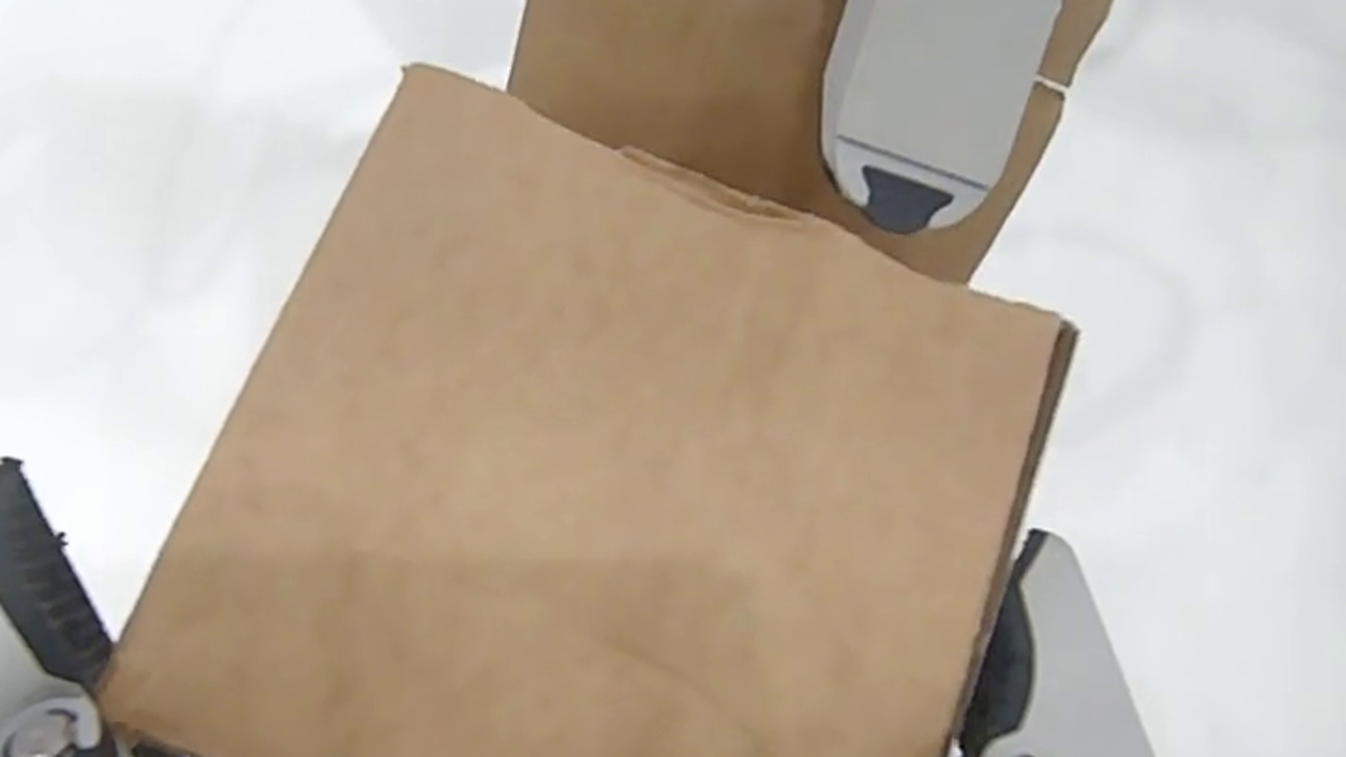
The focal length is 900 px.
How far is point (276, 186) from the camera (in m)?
0.198
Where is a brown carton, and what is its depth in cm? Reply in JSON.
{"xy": [590, 542], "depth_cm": 9.1}
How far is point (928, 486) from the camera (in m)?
0.097
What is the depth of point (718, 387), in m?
0.098
